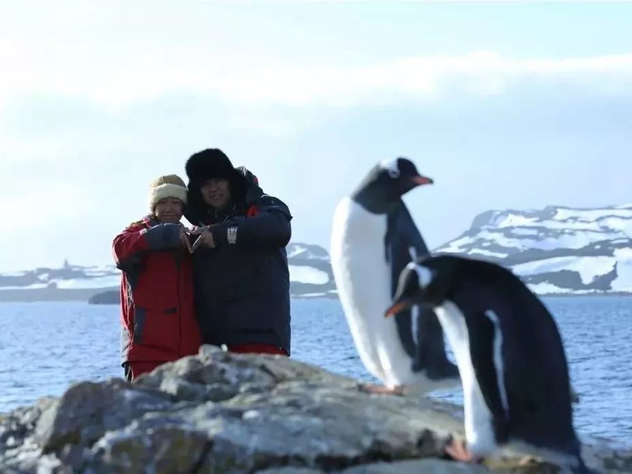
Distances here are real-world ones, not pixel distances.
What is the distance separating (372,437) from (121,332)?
2.25 metres

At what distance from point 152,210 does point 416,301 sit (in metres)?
2.18

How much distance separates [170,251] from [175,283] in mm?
172

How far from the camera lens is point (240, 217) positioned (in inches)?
225

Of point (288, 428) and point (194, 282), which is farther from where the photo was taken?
point (194, 282)

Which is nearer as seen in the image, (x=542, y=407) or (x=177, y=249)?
(x=542, y=407)

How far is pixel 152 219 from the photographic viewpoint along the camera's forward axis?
19.9 ft

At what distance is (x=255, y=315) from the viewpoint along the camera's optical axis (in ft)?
19.6

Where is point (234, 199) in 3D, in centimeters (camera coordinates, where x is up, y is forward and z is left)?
(20, 603, 43)

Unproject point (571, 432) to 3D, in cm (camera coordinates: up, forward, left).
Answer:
(-75, 434, -98)

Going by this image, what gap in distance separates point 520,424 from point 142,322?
234cm

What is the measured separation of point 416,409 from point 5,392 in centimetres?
2584

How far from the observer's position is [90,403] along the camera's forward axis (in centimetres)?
463

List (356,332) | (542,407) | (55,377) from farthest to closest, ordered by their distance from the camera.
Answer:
1. (55,377)
2. (356,332)
3. (542,407)

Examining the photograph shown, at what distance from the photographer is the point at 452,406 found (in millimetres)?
5143

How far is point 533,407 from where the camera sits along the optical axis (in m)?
4.30

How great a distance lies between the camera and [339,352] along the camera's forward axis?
4355 cm

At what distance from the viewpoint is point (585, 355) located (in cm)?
4221

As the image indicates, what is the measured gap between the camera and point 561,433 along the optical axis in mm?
4325

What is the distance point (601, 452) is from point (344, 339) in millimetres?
53234

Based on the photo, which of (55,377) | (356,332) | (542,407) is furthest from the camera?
(55,377)

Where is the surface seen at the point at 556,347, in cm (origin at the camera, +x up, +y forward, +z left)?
(-42, 435, -92)

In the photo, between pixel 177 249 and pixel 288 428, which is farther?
pixel 177 249
